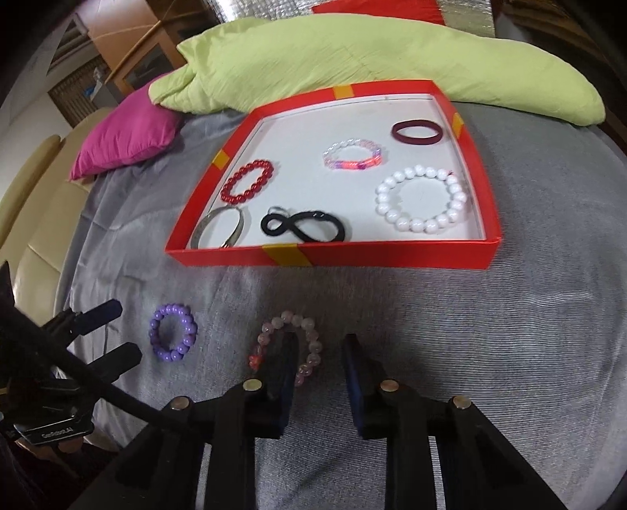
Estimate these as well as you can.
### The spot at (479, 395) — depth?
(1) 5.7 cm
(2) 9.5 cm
2

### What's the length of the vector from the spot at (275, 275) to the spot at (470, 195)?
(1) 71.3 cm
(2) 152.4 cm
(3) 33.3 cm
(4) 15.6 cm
4

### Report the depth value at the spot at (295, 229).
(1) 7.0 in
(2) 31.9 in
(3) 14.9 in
1

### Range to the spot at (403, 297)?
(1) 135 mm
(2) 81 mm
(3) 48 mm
1

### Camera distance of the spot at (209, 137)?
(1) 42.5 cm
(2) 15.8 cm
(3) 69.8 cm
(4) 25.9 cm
1

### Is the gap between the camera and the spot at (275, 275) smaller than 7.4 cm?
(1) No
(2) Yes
1

